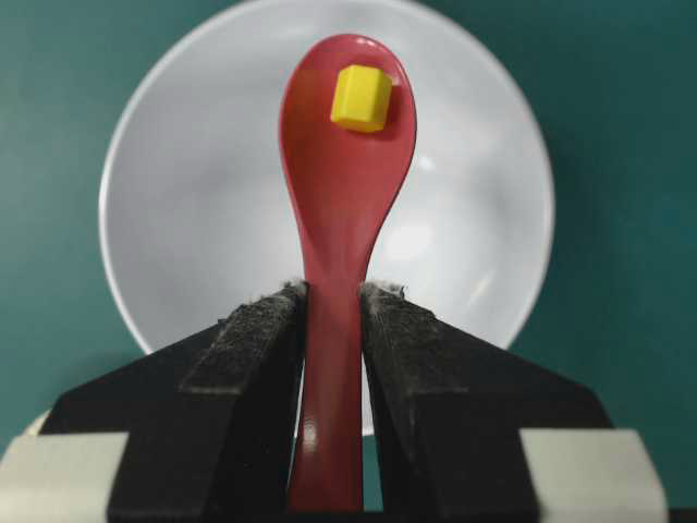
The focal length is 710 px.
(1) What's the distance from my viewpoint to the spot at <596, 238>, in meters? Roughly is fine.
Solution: 0.31
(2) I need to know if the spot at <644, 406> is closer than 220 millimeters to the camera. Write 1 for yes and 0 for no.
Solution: 0
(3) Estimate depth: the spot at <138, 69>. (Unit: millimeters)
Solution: 319
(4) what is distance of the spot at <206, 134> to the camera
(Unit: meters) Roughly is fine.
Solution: 0.28
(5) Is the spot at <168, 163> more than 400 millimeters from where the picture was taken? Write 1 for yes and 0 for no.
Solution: 0
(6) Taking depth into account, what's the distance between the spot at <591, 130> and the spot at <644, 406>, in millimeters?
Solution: 121
